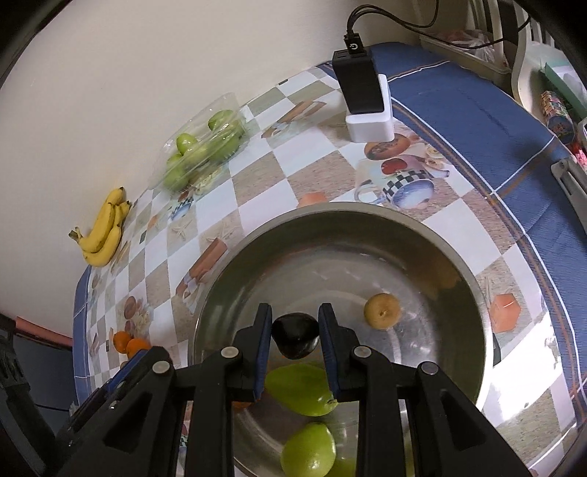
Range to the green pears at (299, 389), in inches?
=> Around 5 inches
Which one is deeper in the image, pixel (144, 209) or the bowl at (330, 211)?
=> Pixel (144, 209)
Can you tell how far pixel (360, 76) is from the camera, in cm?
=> Around 15 centimeters
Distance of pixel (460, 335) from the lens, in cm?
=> Around 11 centimeters
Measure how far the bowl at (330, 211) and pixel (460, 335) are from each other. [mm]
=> Around 130 millimeters
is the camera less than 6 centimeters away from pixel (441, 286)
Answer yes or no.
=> No
